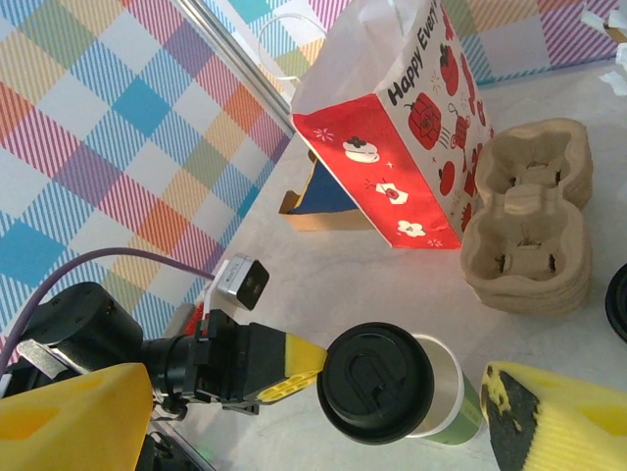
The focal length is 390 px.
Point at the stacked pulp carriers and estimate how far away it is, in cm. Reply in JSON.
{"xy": [529, 216], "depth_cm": 38.0}
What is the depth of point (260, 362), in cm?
30.2
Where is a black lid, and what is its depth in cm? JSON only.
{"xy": [375, 383], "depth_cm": 27.3}
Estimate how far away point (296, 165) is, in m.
0.879
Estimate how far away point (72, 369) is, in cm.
29.3
